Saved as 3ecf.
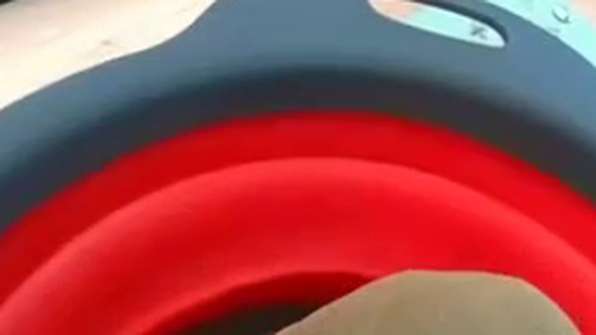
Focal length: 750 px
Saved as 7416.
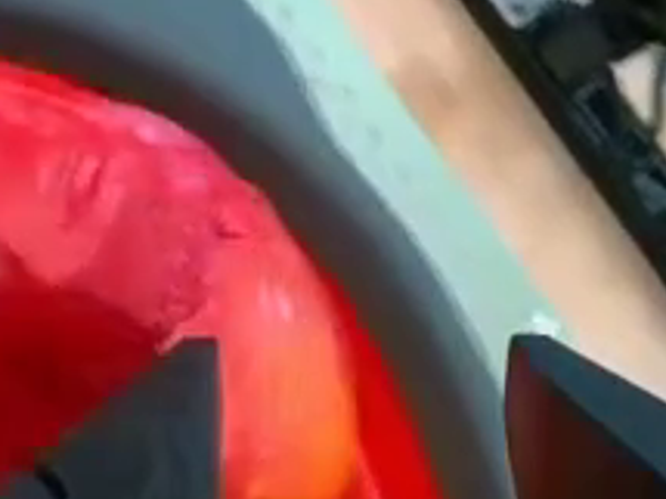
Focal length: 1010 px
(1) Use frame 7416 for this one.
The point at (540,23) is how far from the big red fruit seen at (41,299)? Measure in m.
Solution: 0.599
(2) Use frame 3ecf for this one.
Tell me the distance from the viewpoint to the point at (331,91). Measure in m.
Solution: 0.158
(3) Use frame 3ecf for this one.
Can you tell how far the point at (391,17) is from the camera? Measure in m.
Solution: 0.165
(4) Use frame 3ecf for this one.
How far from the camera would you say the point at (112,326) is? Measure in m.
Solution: 0.158
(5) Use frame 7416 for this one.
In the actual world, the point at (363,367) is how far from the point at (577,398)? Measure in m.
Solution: 0.110
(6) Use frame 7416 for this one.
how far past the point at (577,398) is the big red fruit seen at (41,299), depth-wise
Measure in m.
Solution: 0.033
